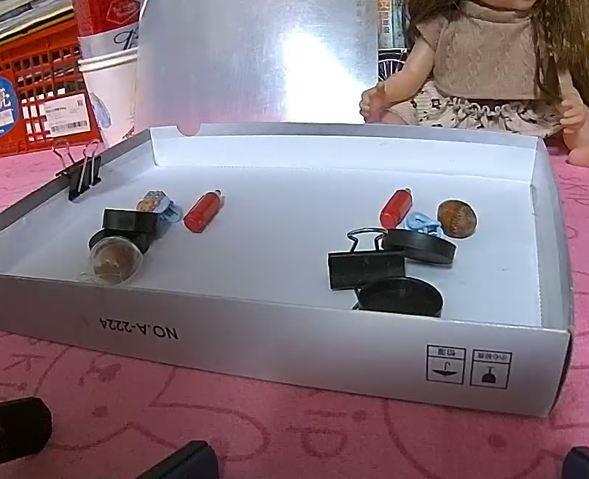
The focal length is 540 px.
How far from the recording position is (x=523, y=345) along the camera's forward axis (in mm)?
148

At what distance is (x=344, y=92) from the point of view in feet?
1.537

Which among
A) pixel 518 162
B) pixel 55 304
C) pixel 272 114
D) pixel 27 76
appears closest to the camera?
pixel 55 304

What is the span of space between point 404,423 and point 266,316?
5.7cm

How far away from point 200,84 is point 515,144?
0.290 m

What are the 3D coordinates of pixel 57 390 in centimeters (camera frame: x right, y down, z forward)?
(-9.8, 5.7, 20.1)

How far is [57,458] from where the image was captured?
168mm

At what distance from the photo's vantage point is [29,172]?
51.6cm

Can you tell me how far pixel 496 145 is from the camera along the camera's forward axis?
13.46 inches

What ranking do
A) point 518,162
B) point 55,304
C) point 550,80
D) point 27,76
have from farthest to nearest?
1. point 27,76
2. point 550,80
3. point 518,162
4. point 55,304

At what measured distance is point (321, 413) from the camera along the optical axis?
6.85 inches

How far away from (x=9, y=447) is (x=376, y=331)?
0.404 feet

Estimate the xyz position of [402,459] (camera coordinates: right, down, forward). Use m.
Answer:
(0.032, 0.066, 0.153)

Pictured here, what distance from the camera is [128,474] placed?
0.523 feet

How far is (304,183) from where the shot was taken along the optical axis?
360 millimetres

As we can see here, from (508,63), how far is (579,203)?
5.90 inches

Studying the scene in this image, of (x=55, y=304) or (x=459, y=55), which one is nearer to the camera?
(x=55, y=304)

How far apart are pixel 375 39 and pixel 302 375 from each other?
363 mm

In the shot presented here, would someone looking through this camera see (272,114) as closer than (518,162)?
No

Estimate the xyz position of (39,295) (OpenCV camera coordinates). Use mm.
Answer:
(-111, 20, 216)

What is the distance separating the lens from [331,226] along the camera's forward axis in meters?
0.298

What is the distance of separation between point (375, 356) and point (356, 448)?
0.030 m

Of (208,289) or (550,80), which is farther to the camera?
(550,80)
